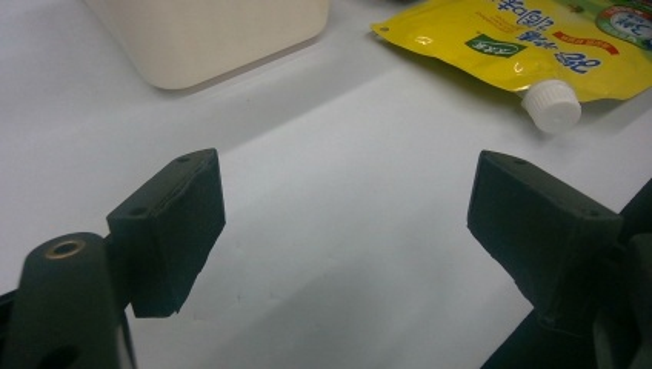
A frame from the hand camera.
### Depth estimate for the spot at pixel x=498, y=343, please. Tell me briefly.
The spot at pixel x=498, y=343 appears at a camera distance of 4.5 inches.

### Depth estimate for the spot at pixel x=325, y=99, please. Tell me briefly.
The spot at pixel x=325, y=99 appears at a camera distance of 7.8 inches.

### Depth estimate for the pouch at pixel x=522, y=39, please. Tell me briefly.
The pouch at pixel x=522, y=39 appears at a camera distance of 8.3 inches.

